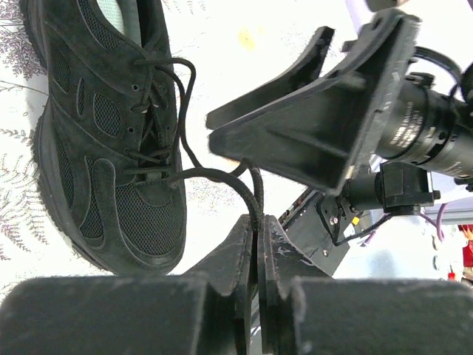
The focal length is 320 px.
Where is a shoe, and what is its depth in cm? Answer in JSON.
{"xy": [105, 146], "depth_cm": 22.6}
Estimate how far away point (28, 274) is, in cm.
23.8
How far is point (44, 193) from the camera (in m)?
0.244
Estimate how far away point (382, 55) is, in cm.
16.6
